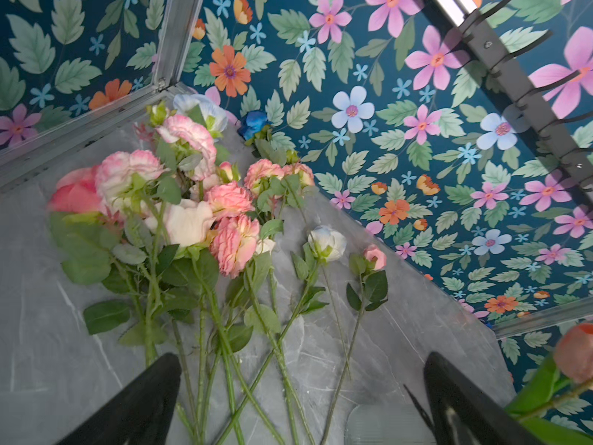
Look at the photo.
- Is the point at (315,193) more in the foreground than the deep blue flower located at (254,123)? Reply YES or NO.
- NO
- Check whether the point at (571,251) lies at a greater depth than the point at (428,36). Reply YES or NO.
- YES
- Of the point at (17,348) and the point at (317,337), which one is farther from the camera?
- the point at (317,337)
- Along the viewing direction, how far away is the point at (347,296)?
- 0.483 metres
